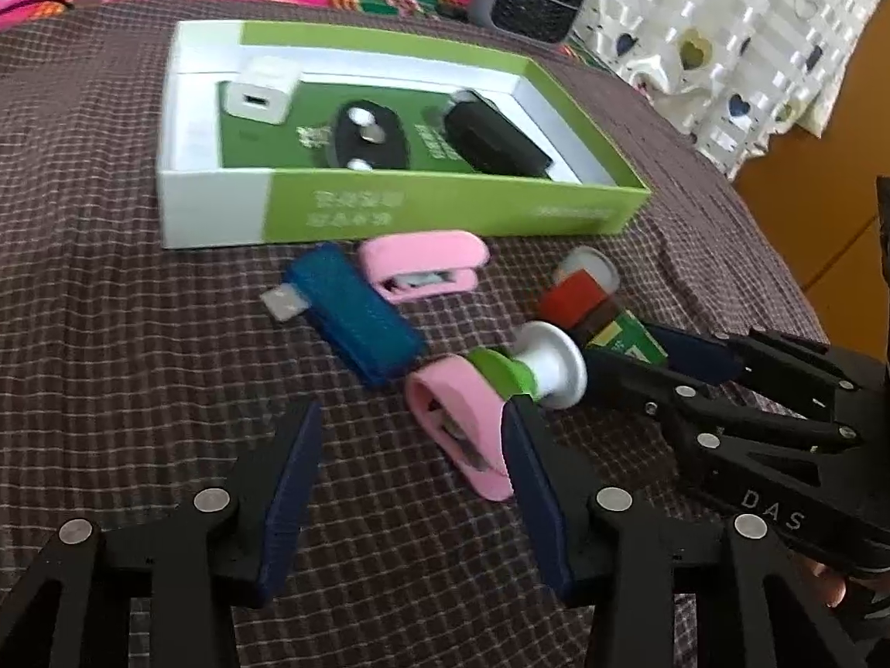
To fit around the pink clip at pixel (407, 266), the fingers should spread 0.026m.
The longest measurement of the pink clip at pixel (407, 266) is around 0.048m.
